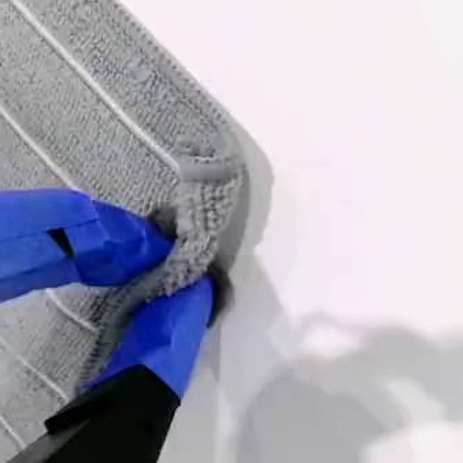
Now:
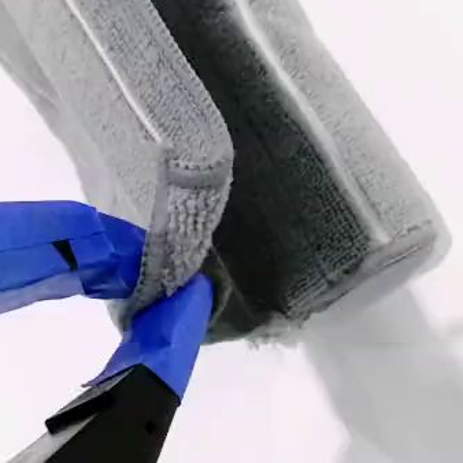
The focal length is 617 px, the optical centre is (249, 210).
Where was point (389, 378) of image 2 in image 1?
out of view
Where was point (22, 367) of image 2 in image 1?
out of view
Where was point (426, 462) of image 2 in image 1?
out of view
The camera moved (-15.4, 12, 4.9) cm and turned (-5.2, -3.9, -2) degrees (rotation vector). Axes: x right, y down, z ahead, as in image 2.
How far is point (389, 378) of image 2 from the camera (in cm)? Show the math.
Match in image 1: out of view, so can't triangulate
Estimated depth ≈ 21.3 cm
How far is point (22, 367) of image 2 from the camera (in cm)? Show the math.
Match in image 1: out of view, so can't triangulate
Estimated depth ≈ 28.3 cm
